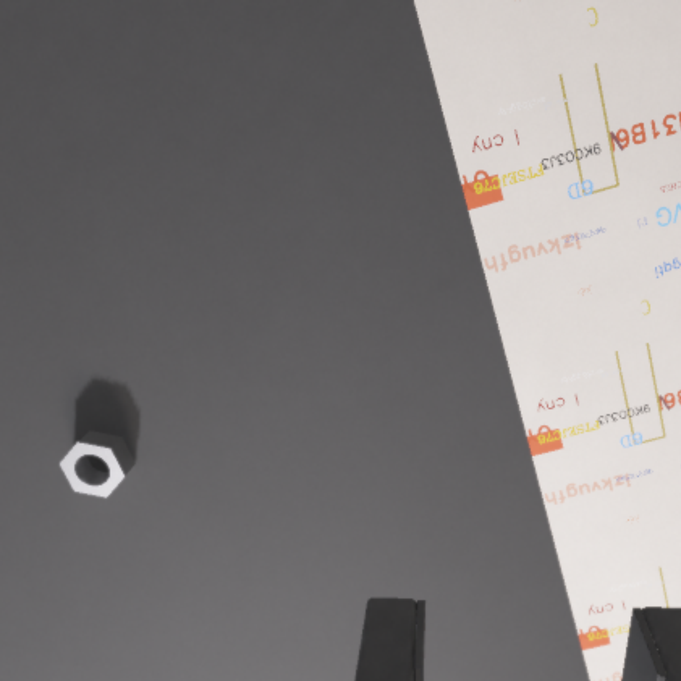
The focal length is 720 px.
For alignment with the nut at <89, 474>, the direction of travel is left.
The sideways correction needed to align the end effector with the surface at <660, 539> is 2.5 inches right.
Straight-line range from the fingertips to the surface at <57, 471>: 7.4 inches.
